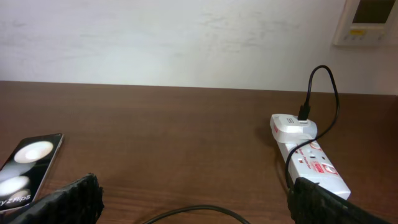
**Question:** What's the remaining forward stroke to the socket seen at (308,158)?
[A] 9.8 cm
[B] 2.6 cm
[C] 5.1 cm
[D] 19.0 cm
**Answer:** D

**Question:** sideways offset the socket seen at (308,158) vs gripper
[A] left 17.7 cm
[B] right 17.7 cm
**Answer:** B

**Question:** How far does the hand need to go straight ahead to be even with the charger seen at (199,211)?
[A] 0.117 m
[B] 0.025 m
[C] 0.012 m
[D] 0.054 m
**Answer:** A

